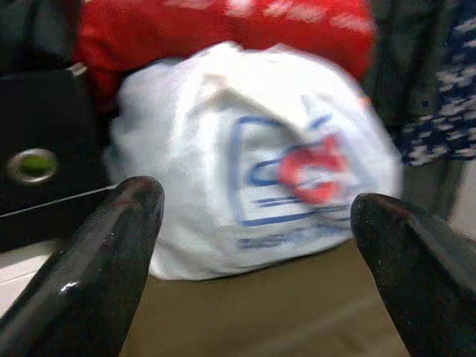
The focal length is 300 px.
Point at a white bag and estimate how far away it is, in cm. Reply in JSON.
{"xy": [262, 143], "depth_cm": 26.7}
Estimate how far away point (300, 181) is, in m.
0.275
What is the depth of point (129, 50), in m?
0.318
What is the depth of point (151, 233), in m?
0.090
